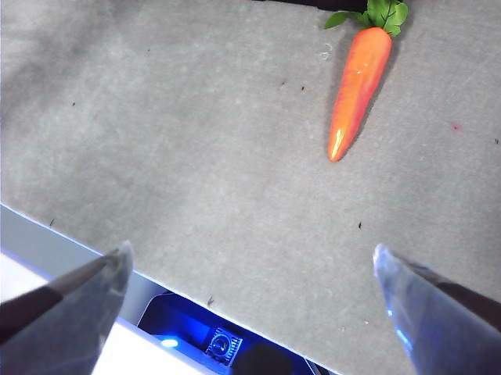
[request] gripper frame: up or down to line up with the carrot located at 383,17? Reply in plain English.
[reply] The gripper should go up.
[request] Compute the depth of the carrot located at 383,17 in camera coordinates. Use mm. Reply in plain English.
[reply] 365 mm, roughly.
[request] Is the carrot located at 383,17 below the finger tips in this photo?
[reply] No.
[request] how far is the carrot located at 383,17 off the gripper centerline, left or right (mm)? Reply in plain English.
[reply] Looks like 131 mm to the right.
